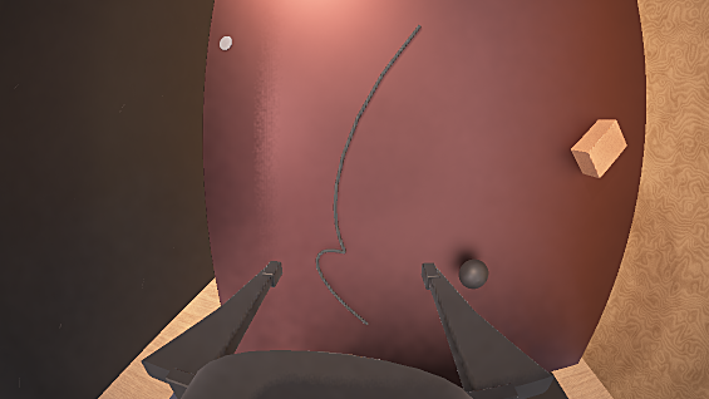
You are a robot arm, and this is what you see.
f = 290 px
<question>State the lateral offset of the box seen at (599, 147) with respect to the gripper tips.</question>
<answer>33.3 centimetres right.</answer>
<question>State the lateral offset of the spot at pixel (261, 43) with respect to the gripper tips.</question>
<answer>13.7 centimetres left.</answer>
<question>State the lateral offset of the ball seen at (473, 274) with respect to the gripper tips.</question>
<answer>14.9 centimetres right.</answer>
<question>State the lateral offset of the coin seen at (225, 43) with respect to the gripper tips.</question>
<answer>19.4 centimetres left.</answer>
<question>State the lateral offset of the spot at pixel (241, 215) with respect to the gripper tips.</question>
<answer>17.4 centimetres left.</answer>
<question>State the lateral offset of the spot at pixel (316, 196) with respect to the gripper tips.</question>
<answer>5.9 centimetres left.</answer>
